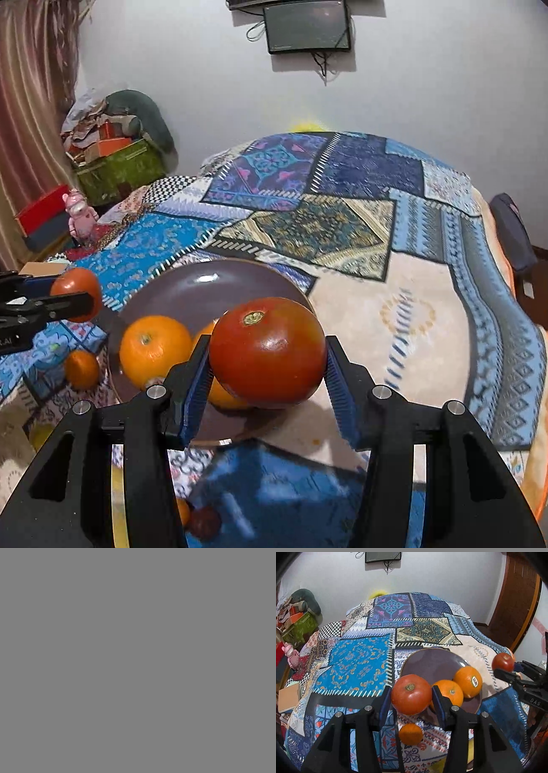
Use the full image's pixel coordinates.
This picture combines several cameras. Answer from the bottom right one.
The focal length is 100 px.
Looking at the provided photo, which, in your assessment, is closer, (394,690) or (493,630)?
(394,690)

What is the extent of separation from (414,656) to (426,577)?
1305mm

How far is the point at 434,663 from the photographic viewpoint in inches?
10.02

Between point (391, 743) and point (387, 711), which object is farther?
point (391, 743)

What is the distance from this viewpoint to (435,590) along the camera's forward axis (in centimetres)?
117.1

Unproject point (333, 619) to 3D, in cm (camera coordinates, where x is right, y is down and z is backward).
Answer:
(-109.9, -58.3, -106.2)

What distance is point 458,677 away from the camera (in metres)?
0.190

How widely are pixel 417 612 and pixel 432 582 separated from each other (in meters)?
1.036

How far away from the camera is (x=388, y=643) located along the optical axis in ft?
1.030

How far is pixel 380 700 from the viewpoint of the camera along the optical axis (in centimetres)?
8.8

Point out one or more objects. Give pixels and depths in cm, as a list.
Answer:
- small orange (410,734): 12.5 cm
- patchwork blanket (352,660): 24.9 cm
- dark plate (429,662): 25.3 cm
- red tomato (411,694): 10.1 cm

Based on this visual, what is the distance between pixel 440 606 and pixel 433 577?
3.129 feet

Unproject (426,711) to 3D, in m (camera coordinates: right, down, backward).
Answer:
(0.025, 0.088, -0.168)

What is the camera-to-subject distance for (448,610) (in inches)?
19.07

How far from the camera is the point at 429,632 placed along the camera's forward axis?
39.4 centimetres

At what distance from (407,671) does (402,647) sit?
0.110 m

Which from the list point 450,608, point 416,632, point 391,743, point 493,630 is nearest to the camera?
point 391,743

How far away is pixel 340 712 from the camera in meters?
0.062
